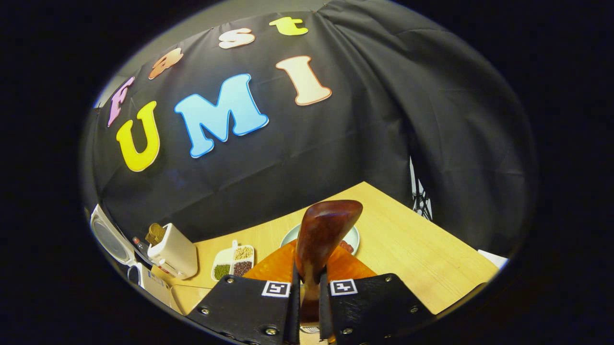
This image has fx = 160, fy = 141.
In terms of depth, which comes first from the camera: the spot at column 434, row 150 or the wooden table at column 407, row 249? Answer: the wooden table at column 407, row 249
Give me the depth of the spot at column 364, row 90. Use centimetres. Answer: Close to 57.2 cm.
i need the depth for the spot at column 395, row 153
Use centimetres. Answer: Roughly 62.9 cm from the viewpoint.
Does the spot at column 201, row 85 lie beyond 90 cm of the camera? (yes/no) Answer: No.
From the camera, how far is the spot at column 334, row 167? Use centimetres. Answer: The spot at column 334, row 167 sits about 64.3 cm away.
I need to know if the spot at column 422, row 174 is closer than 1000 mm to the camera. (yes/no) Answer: Yes.
